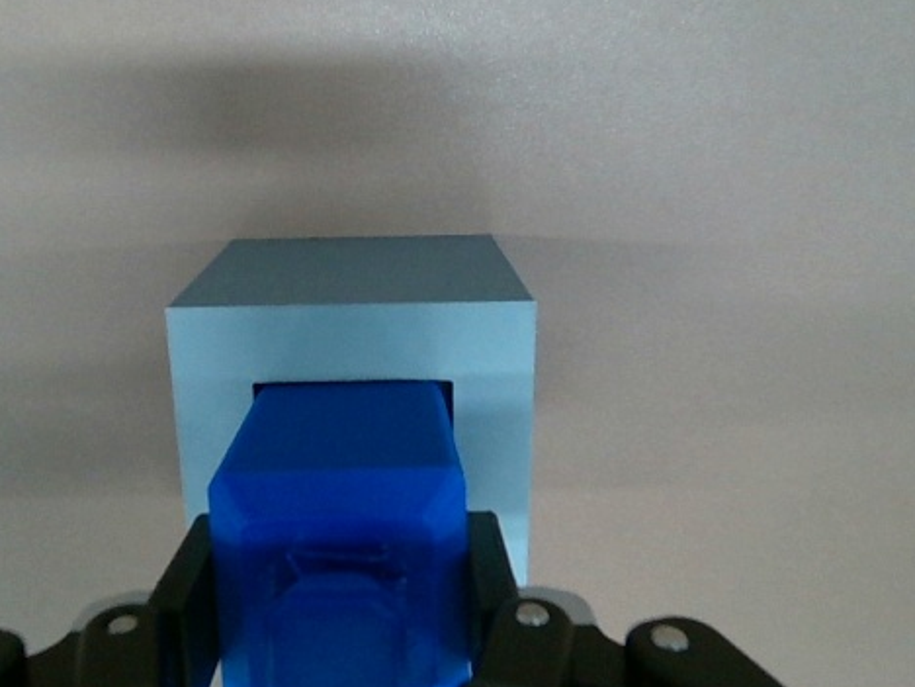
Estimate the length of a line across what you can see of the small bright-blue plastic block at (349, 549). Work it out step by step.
Real size ≈ 4.4 cm
Edge pixels: (213, 554), (465, 545)
Size in pixels = sqrt((465 - 213)^2 + (554 - 545)^2) = 252 px
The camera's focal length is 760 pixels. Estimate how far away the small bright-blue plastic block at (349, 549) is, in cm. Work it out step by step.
Depth = focal length * real size / size in pixels = 760 * 4.4 / 252 = 13.3 cm
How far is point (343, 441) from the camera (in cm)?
15.0
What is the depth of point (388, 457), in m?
0.142
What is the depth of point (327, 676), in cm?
12.0
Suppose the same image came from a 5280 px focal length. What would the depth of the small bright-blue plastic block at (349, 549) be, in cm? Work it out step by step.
Depth = focal length * real size / size in pixels = 5280 * 4.4 / 252 = 92.2 cm
